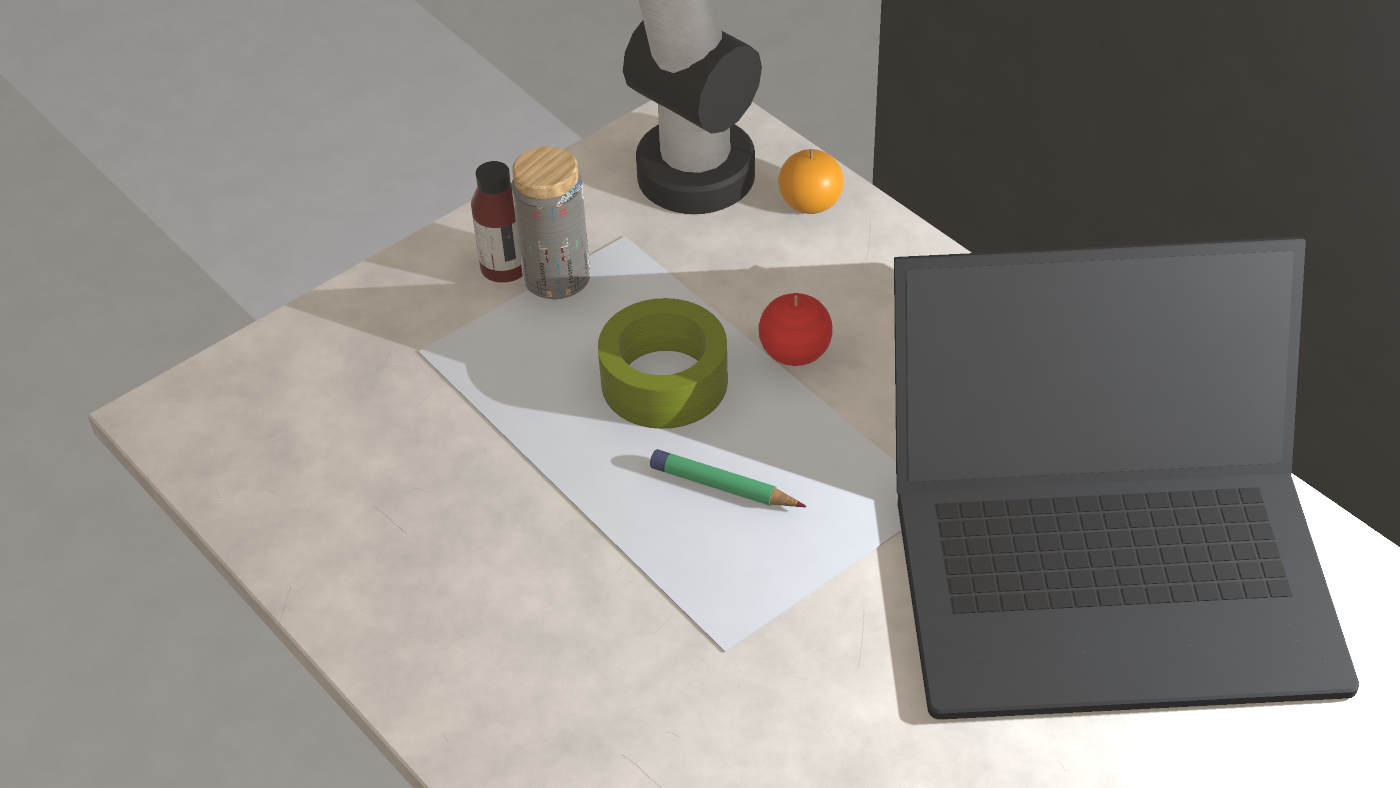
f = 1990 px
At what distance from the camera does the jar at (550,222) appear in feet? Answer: The depth is 5.7 ft.
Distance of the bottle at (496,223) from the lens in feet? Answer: Looks like 5.8 ft.
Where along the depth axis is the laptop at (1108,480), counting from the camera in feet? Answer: Roughly 5.4 ft from the viewpoint.
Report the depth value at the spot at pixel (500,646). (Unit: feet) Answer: That's 5.1 ft.
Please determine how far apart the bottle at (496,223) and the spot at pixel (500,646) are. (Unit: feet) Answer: I'd say 1.4 ft.
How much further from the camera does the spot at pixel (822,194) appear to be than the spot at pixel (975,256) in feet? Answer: The spot at pixel (822,194) is 0.9 ft farther back.
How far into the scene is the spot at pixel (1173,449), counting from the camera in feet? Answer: Its depth is about 5.3 ft.
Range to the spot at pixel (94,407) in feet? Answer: Somewhere near 8.6 ft.
